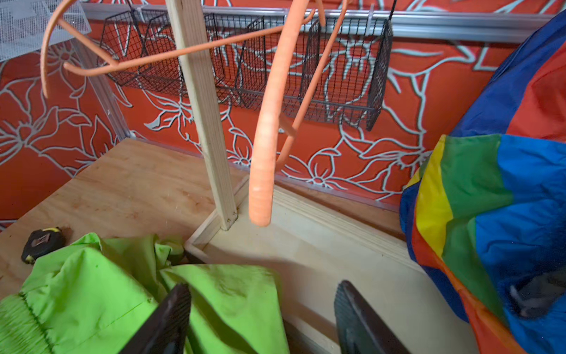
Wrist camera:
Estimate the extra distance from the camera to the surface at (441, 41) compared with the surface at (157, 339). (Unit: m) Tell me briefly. 0.338 metres behind.
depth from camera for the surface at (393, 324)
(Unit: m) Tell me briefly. Roughly 0.443 metres.
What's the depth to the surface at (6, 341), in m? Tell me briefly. 0.257 metres, roughly.
